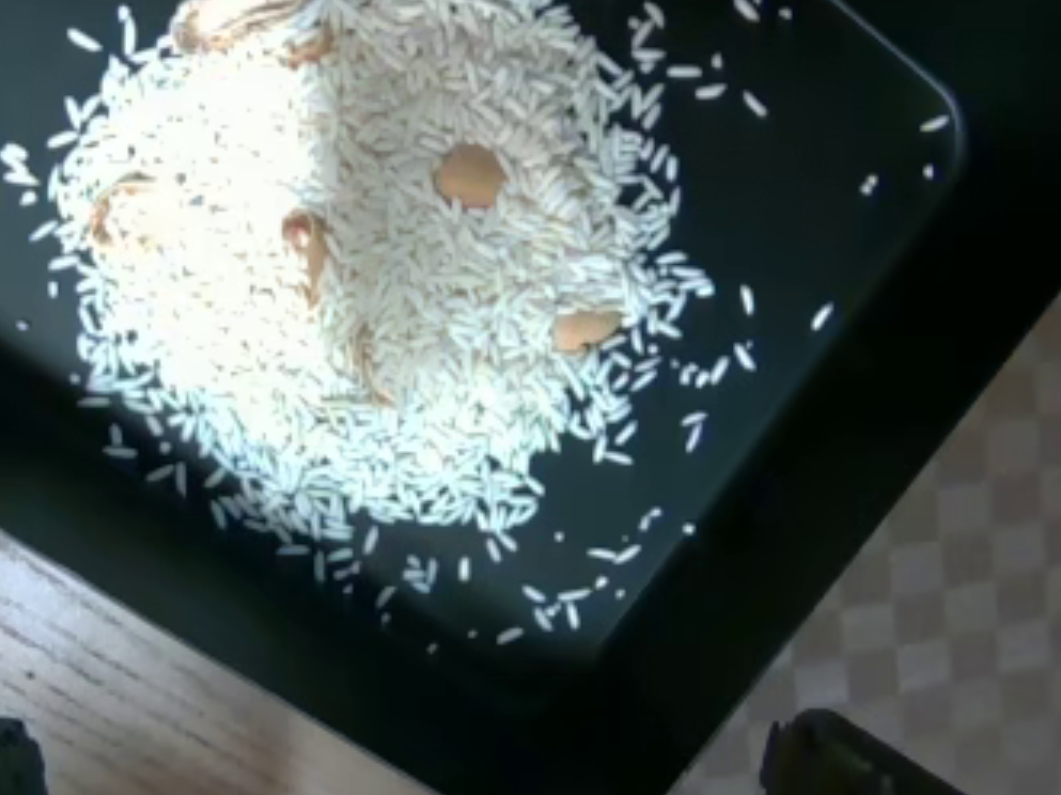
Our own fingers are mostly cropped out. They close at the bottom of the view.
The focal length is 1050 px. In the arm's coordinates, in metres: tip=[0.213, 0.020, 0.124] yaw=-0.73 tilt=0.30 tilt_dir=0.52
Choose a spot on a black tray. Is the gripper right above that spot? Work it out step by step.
Black tray: at (905, 145)
Where the gripper would land: (337, 454)
Offset right in the picture ≈ 0.121 m
Offset up in the picture ≈ 0.067 m
Picture right, in the arm's axes = (cos(yaw), sin(yaw)) = (cos(-0.73), sin(-0.73)) = (0.745, -0.667)
Picture up, in the arm's axes = (-sin(yaw), cos(yaw)) = (0.667, 0.745)
Move = offset right × picture right + offset up × picture up = 0.121 × (0.745, -0.667) + 0.067 × (0.667, 0.745) = (0.135, -0.031) m
Goal = tip + move = (0.213, 0.020) + (0.135, -0.031) = (0.348, -0.011) m
Distance to move = √(0.135² + (-0.031)²) = 0.139 m
Lined up (within 0.02 m)? 0.139 ≥ 0.02, so no
